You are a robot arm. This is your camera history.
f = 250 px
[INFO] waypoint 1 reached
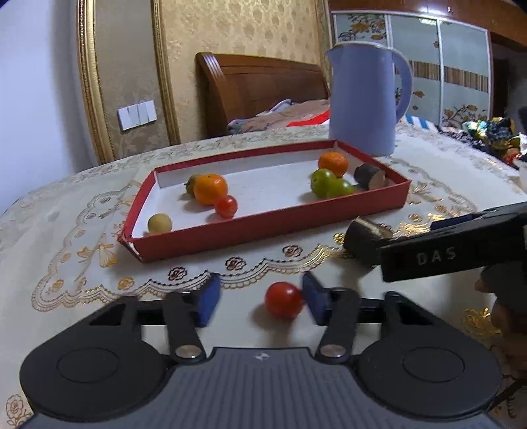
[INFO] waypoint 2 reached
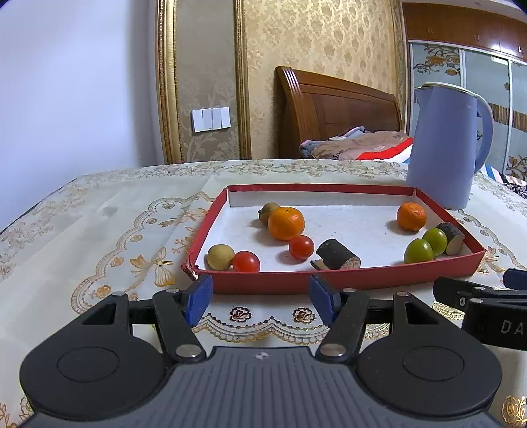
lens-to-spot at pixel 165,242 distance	30.6 cm
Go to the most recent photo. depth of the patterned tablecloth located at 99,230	33.1 cm
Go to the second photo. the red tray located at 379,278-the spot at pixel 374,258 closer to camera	the red tray located at 379,278
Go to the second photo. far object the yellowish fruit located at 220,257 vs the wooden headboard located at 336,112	the wooden headboard
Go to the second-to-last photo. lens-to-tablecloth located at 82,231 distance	29.2 cm
